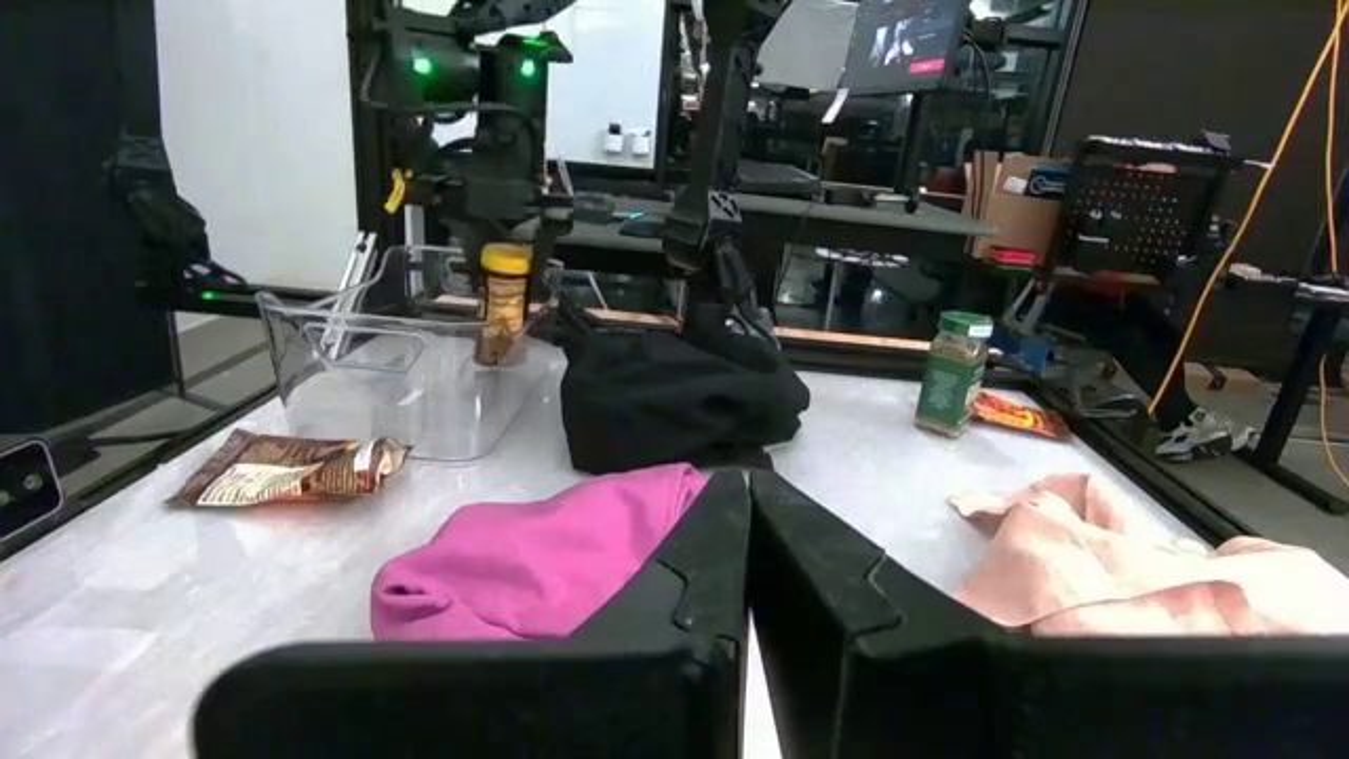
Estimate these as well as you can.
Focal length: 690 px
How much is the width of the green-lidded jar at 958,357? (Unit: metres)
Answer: approximately 0.047m
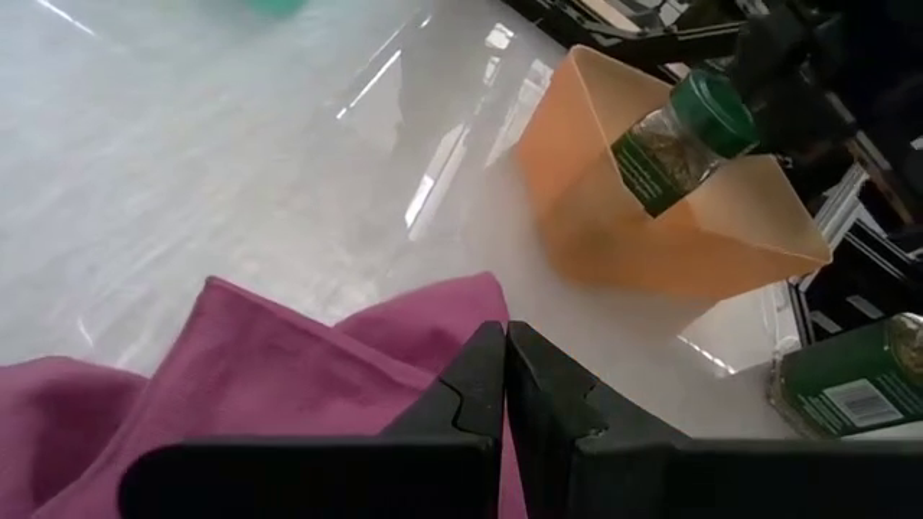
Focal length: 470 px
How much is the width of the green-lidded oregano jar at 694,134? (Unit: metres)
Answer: approximately 0.038m
